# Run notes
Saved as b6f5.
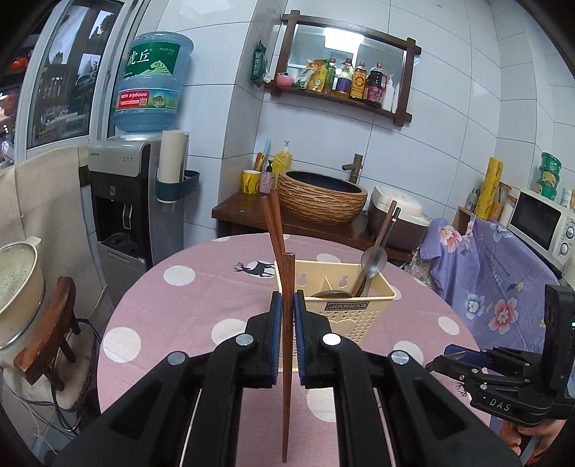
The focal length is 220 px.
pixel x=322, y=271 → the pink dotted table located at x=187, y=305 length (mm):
250
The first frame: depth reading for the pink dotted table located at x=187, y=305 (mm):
357
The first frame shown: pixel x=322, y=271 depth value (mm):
282
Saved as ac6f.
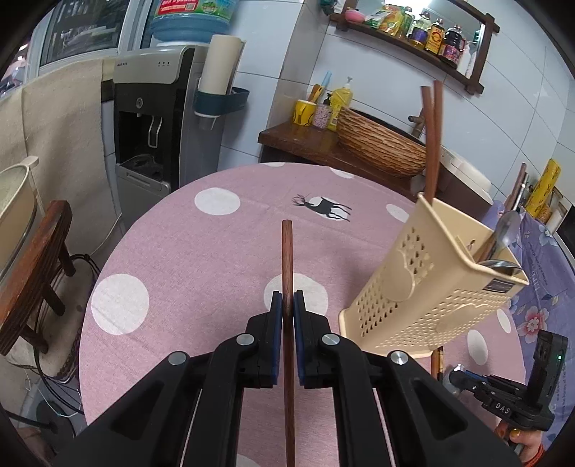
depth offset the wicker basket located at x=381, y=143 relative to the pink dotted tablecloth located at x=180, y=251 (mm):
338
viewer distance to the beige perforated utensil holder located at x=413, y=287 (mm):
124
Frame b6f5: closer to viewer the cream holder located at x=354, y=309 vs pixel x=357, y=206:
cream holder located at x=354, y=309
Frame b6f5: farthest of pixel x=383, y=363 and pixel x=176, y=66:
pixel x=176, y=66
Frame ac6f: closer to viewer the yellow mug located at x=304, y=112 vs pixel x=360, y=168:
pixel x=360, y=168
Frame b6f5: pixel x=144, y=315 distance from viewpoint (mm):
304
